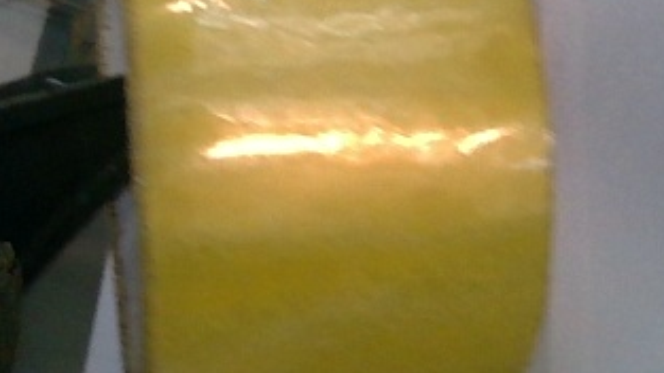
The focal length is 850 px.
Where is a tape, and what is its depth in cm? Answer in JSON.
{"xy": [332, 263], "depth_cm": 9.9}
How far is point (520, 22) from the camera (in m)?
0.11
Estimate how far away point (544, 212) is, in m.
0.10
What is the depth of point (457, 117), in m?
0.10
